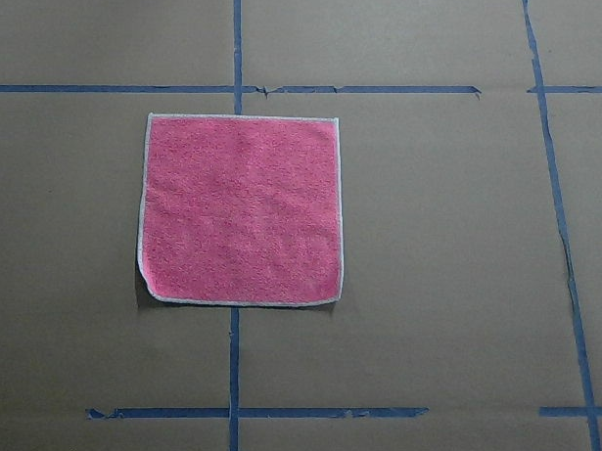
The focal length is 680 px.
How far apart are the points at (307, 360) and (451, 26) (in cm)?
48.9
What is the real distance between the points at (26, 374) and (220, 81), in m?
0.426
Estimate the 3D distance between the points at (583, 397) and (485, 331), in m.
0.125
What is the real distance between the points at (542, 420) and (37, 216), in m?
0.627
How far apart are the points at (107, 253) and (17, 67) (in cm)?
28.5
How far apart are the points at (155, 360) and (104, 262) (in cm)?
13.1
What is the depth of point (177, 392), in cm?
76.3
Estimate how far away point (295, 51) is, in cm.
91.9
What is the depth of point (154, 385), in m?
0.763
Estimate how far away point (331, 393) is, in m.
0.762
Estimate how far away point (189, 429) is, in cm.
74.8
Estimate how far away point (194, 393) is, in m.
0.763
